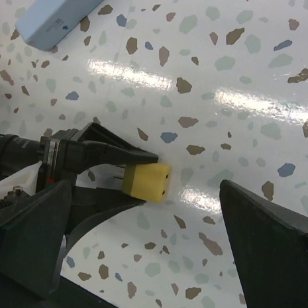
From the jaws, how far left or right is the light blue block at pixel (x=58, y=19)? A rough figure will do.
Left by 10 cm.
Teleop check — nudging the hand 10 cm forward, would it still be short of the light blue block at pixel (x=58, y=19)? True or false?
True.
